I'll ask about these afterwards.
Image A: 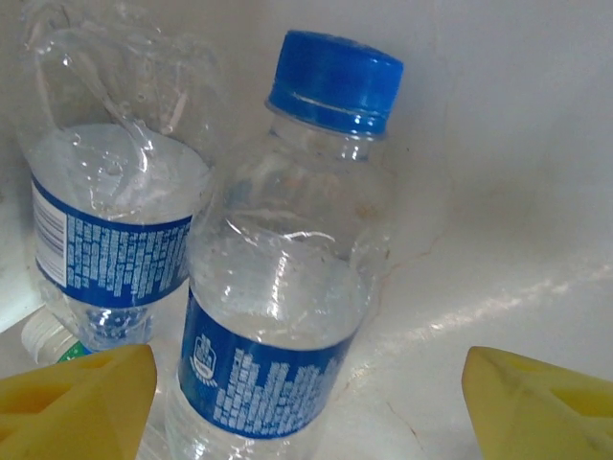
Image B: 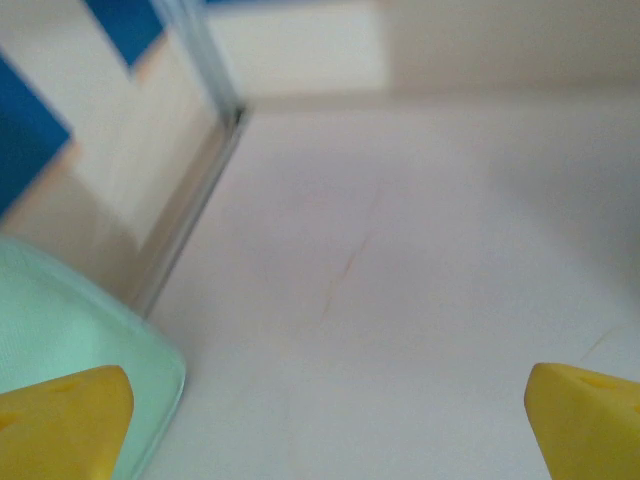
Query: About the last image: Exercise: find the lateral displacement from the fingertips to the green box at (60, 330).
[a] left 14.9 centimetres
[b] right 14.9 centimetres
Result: a
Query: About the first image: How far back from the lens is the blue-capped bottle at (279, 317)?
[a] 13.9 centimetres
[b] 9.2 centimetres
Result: b
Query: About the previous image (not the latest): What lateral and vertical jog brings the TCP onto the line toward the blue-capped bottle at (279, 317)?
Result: left 0.8 centimetres, up 1.2 centimetres
